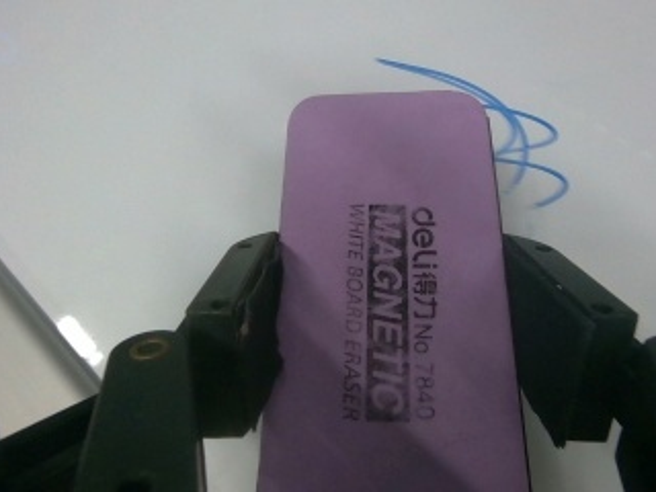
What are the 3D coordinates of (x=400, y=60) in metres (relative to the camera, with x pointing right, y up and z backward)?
(0.025, 0.064, -0.153)

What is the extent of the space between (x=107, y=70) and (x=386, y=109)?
124 mm

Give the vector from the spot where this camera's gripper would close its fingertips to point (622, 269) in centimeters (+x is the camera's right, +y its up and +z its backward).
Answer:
(6.9, 0.0, -0.8)

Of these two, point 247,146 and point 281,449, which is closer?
point 281,449

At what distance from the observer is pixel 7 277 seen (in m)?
0.142

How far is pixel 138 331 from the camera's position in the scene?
5.12 inches

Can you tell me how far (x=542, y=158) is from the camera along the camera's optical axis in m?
0.134

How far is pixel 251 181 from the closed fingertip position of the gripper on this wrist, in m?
0.055

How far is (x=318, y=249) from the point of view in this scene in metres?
0.088

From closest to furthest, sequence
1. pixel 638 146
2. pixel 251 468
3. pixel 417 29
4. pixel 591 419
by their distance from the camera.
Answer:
1. pixel 591 419
2. pixel 251 468
3. pixel 638 146
4. pixel 417 29

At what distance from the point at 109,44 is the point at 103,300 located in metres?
0.102

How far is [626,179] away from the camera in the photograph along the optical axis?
12.9cm

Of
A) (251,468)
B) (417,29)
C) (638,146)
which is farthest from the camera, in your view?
(417,29)

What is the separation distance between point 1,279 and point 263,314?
4.38 inches

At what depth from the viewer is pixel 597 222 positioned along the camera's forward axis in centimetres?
12.5

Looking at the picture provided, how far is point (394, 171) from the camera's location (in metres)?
0.090

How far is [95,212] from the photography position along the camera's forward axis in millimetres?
146

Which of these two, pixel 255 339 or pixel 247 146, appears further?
pixel 247 146

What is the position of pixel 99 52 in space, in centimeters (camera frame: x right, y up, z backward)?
(-8.7, 7.4, -17.1)

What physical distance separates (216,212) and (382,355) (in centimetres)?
8.1

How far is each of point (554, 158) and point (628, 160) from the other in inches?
0.85

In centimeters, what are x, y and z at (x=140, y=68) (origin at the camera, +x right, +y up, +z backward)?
(-6.9, 6.6, -16.6)

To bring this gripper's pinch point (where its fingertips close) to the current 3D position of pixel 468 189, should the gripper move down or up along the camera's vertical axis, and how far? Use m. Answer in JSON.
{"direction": "up", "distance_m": 0.018}

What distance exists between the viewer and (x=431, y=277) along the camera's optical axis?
8.3cm

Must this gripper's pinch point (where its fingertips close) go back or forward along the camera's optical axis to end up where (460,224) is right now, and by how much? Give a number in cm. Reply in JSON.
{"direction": "back", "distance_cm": 2.6}

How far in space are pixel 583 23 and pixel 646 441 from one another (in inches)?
5.75

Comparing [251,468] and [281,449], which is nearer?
[281,449]
